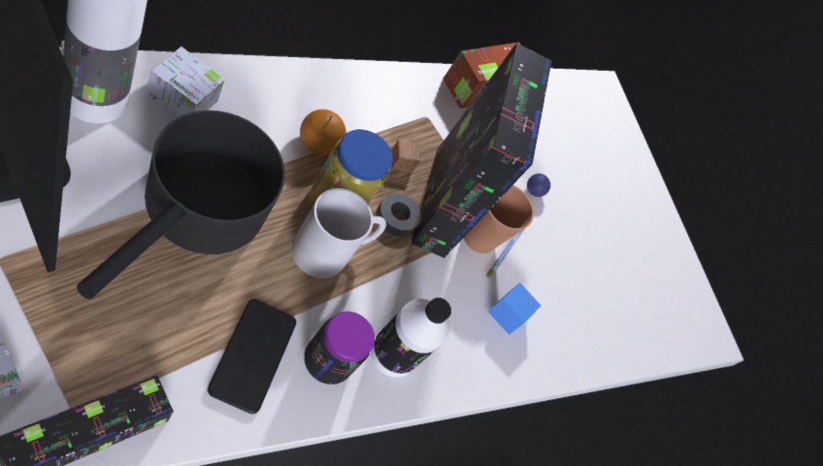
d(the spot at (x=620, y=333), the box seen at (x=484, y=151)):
0.446 m
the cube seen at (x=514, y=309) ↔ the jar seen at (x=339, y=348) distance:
0.308 m
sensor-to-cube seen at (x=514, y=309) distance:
1.195 m
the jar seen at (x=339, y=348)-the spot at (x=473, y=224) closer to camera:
the jar seen at (x=339, y=348)
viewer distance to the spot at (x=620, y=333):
1.314 m
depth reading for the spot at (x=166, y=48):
2.403 m
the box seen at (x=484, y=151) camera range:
1.047 m
